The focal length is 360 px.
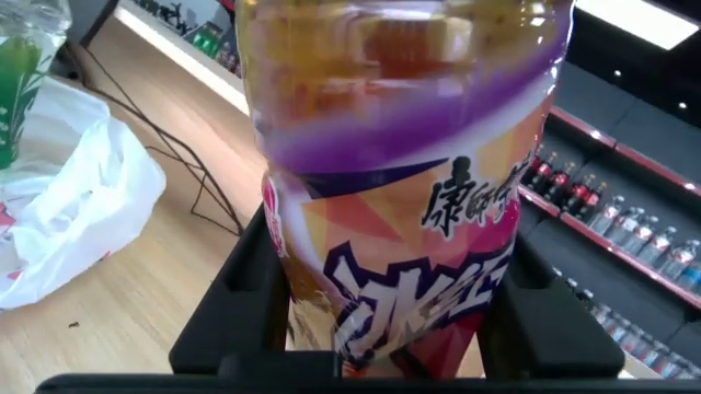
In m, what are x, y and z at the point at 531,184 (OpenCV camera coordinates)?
(0.957, -0.068, 1.859)

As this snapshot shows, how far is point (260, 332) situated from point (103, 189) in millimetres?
291

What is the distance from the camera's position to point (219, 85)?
18.97 inches

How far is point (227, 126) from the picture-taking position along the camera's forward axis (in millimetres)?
580

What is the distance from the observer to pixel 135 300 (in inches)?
12.14

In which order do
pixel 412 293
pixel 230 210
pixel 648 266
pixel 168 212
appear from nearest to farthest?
pixel 412 293
pixel 168 212
pixel 230 210
pixel 648 266

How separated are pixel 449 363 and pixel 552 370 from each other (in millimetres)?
31

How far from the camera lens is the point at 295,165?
65 mm

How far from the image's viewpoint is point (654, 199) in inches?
65.31

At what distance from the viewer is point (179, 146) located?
0.595m

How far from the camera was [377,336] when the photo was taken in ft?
0.261

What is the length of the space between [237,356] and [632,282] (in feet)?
6.888

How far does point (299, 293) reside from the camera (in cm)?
8.5

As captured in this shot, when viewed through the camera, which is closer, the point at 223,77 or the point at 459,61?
the point at 459,61

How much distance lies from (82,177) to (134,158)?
45 millimetres

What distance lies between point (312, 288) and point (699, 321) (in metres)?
2.183

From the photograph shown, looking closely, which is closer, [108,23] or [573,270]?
[108,23]

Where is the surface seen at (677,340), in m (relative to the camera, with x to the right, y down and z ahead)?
(1.444, 0.629, 1.562)

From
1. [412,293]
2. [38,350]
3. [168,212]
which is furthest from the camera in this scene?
[168,212]

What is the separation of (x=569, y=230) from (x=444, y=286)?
6.550 feet

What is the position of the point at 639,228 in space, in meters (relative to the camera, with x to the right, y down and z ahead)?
(1.345, 0.142, 1.641)

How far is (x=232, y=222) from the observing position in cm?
52.7

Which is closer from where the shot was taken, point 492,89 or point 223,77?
point 492,89
